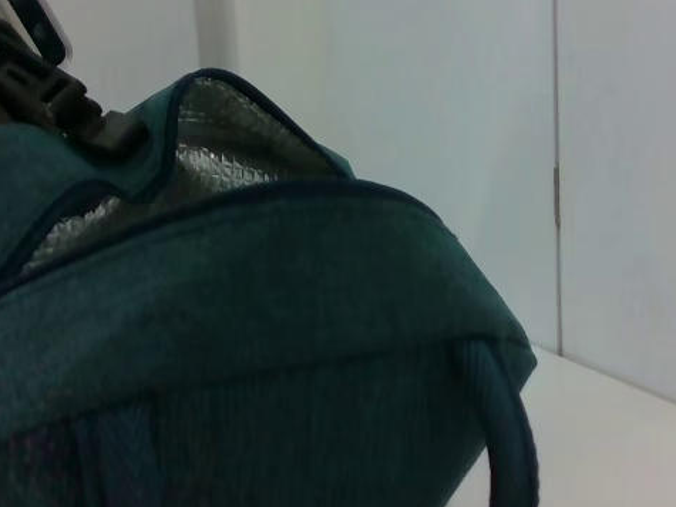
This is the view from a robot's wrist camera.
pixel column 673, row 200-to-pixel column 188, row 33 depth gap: 70 cm
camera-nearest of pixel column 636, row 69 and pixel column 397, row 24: Pixel column 636, row 69
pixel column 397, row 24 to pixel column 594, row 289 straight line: 29 cm
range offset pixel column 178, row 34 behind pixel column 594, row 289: 61 cm
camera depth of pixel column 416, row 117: 76 cm
